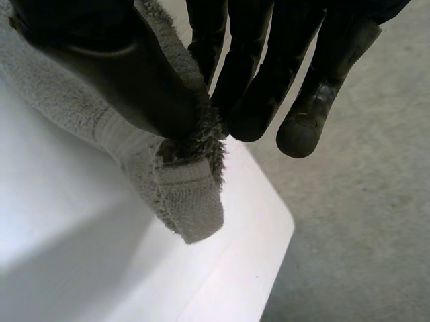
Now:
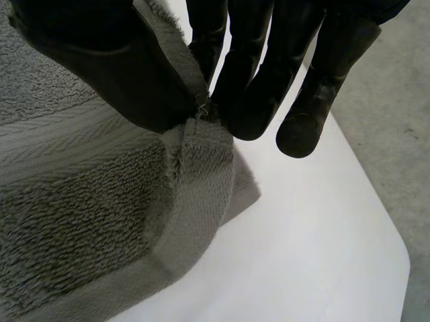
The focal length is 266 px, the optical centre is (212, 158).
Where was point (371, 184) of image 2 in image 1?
[265, 176]
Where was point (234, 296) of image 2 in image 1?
[163, 247]
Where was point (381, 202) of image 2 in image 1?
[274, 187]
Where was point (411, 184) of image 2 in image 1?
[288, 172]
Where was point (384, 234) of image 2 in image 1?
[274, 209]
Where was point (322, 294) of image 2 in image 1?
[222, 246]
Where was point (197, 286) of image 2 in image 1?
[140, 243]
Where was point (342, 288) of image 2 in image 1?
[237, 242]
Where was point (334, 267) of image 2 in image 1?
[231, 231]
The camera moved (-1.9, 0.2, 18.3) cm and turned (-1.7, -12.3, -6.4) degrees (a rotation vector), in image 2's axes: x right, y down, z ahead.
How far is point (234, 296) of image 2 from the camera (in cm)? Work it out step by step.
In image 1: (163, 247)
Lens distortion: small
With the camera's turn undone = (163, 247) rotated by (1.7, 12.3, 6.4) degrees = (212, 234)
Disparity in y = 234 - 296 = -62 px
Pixels from centre = 234 - 158 = 76 px
Depth = (focal length · move down - pixels from centre · move ahead) / disparity = (266 · 0.2 - 76 · 18.3) / (-62) = (53.2 - 1390.8) / (-62) = -1337.6 / (-62) = 21.6 cm
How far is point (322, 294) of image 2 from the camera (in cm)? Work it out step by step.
In image 1: (222, 246)
Lens distortion: small
With the camera's turn undone = (222, 246) rotated by (1.7, 12.3, 6.4) degrees = (270, 243)
Disparity in x = 270 - 322 = -52 px
Pixels from centre = 270 - 212 = 58 px
Depth = (focal length · move right - pixels from centre · move ahead) / disparity = (266 · (-1.9) - 58 · 18.3) / (-52) = (-505.4 - 1061.4) / (-52) = -1566.8 / (-52) = 30.1 cm
